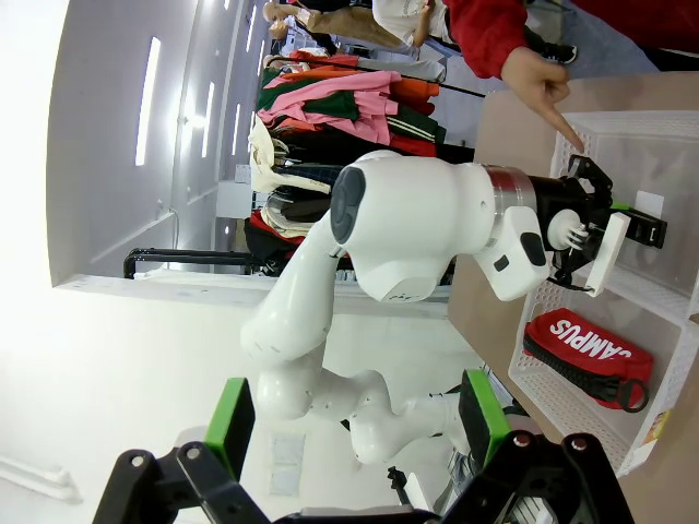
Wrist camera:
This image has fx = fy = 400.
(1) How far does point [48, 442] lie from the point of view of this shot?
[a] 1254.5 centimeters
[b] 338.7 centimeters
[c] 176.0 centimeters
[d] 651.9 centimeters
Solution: c
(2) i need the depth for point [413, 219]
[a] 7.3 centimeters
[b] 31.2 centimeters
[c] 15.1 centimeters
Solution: b
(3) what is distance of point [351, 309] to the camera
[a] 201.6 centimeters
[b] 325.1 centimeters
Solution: a
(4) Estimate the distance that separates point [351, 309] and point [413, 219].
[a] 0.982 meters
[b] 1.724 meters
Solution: b
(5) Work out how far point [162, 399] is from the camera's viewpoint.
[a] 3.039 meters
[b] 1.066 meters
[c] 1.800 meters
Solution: c
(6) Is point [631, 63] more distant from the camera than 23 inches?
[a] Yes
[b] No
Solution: a
